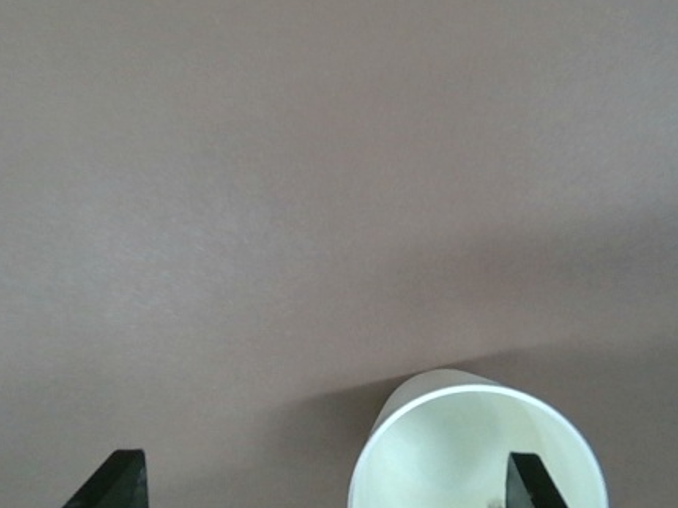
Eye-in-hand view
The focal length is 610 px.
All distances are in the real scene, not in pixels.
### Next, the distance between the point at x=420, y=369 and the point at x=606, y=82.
0.150 metres.

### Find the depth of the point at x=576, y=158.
0.262 metres.

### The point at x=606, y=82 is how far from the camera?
0.262 metres.

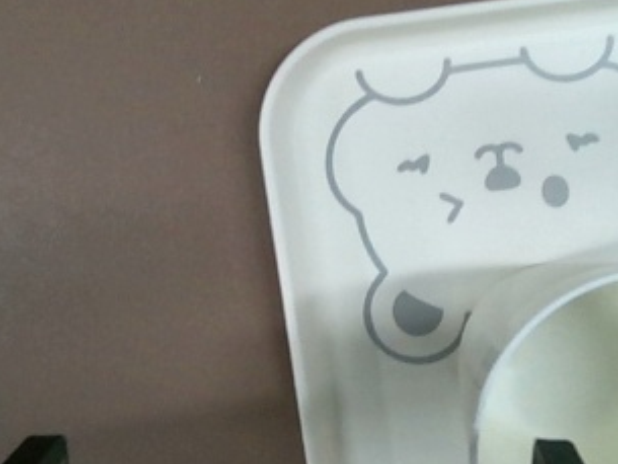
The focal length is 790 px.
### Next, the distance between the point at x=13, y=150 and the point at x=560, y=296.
0.167 metres.

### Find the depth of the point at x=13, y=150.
0.244 metres.

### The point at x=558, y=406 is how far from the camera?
0.240 metres.

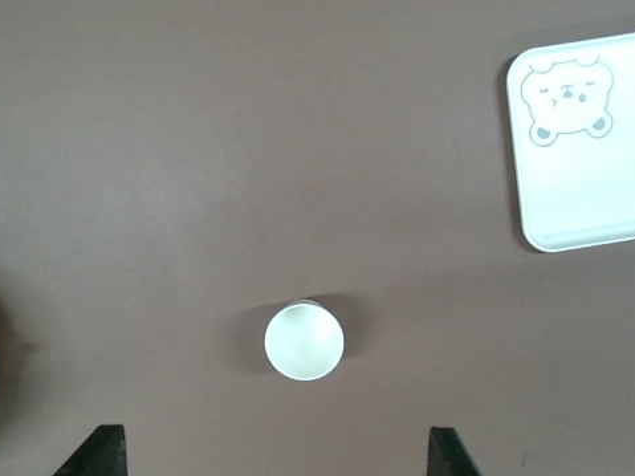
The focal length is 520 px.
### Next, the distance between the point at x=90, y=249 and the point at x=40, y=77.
0.194 metres.

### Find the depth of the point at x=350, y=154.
0.572 metres.

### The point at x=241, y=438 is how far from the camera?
0.590 metres.

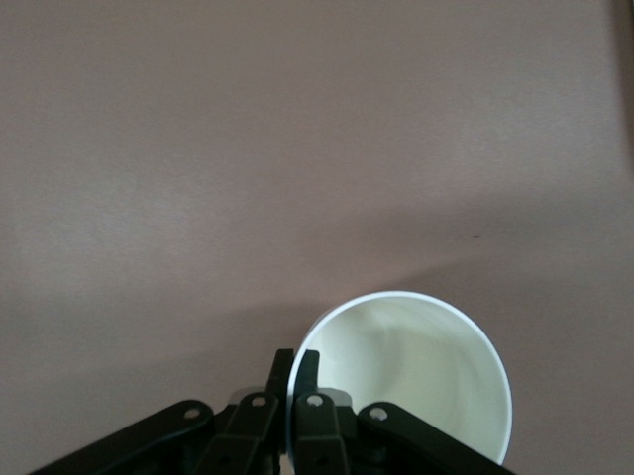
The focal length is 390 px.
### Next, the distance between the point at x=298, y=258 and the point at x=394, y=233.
0.061 metres.

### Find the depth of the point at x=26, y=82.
0.232 metres.

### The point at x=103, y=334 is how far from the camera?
0.239 metres.

